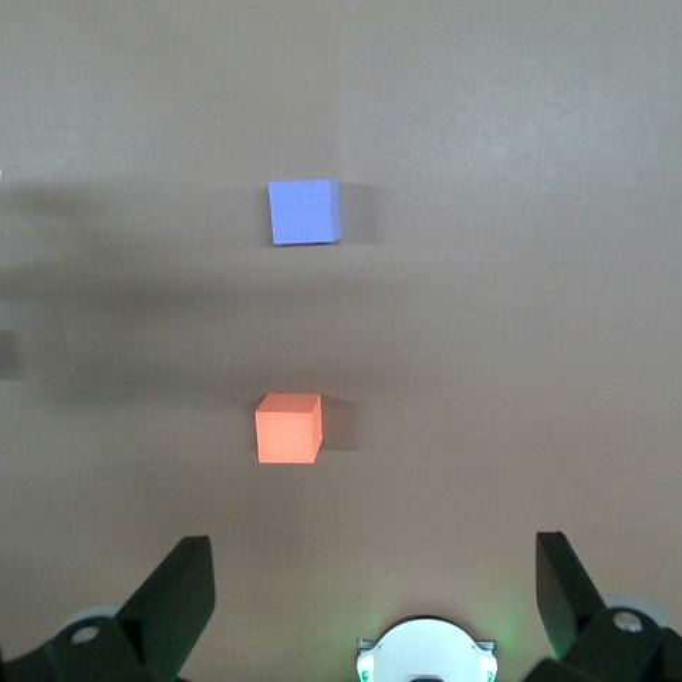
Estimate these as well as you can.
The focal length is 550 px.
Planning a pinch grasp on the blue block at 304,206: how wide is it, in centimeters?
That'd be about 6.5 centimetres.
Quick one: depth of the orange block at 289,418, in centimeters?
About 59.4 centimetres.
